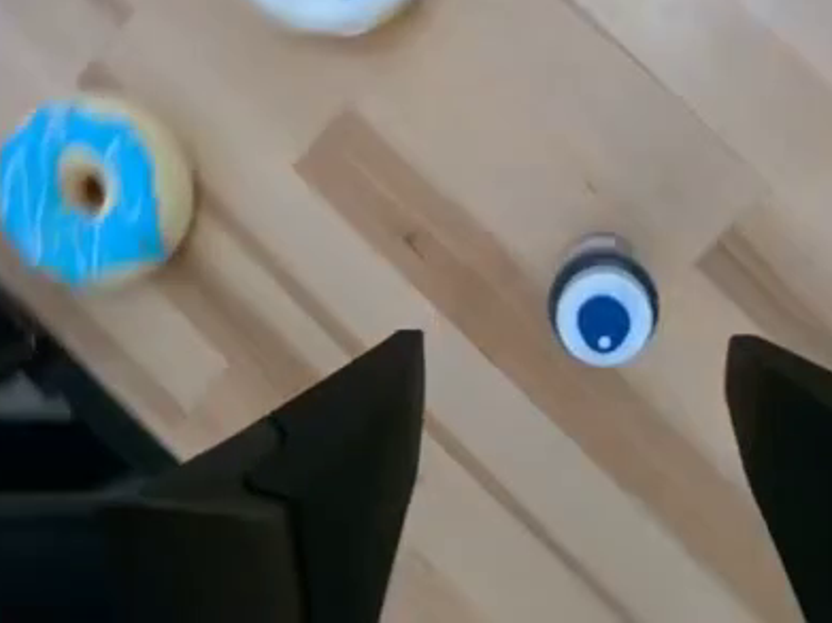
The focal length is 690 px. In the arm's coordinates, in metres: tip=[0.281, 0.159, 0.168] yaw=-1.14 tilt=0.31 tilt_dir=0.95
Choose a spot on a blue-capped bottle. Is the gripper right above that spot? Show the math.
Blue-capped bottle: pixel (601, 317)
Going straight down, the gripper lands at: (602, 281)
Gap right in the image ~ 0.000 m
Gap up in the image ~ -0.010 m
Image right, in the arm's axes = (cos(yaw), sin(yaw)) = (cos(-1.14), sin(-1.14)) = (0.418, -0.909)
Image up, in the arm's axes = (-sin(yaw), cos(yaw)) = (0.909, 0.418)
Move = gap right * image right + gap up * image up = 0.000 * (0.418, -0.909) + (-0.010) * (0.909, 0.418) = (-0.009, -0.004) m
Target = tip + move = (0.281, 0.159) + (-0.009, -0.004) = (0.272, 0.155) m
Length of the move = sqrt((-0.009)**2 + (-0.004)**2) = 0.010 m
Lined up (within 0.02 m)? 0.010 < 0.02, so yes
